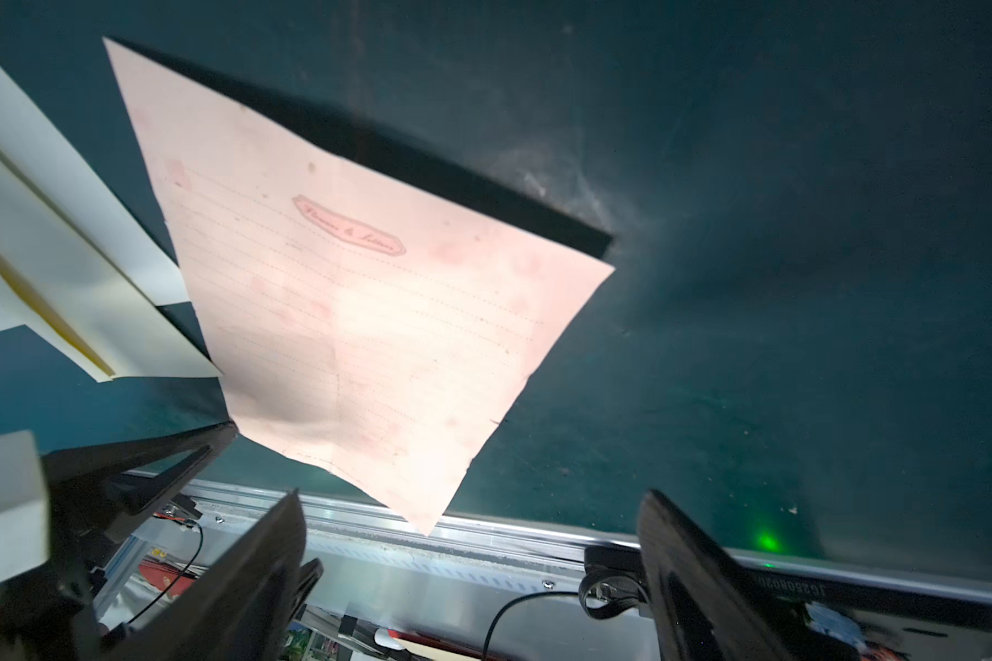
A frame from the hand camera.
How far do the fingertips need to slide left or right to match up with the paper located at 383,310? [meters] Left: 0.030 meters.
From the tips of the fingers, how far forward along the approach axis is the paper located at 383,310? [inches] 2.3 inches.
